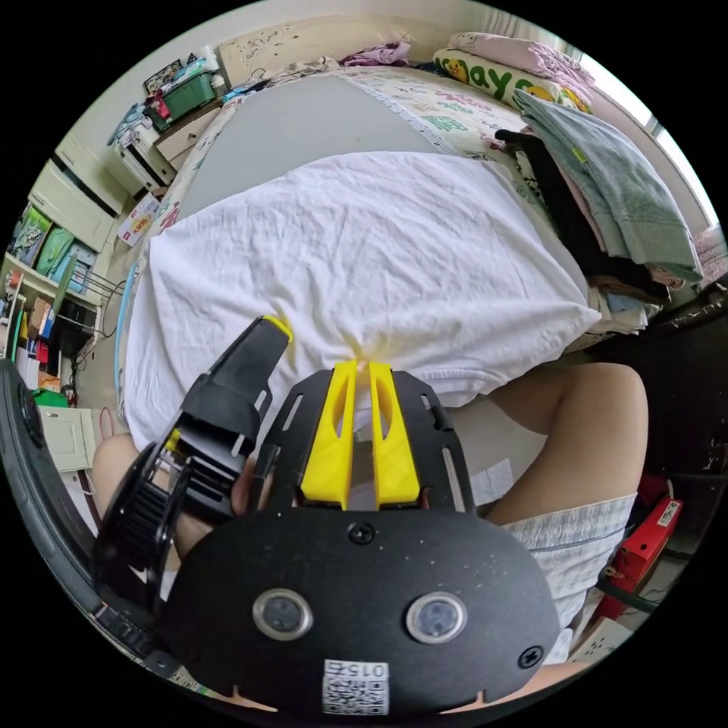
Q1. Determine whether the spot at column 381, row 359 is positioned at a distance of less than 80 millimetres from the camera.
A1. No

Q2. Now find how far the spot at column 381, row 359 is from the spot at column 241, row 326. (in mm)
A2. 148 millimetres

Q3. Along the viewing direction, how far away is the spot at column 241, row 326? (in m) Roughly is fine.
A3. 0.20 metres

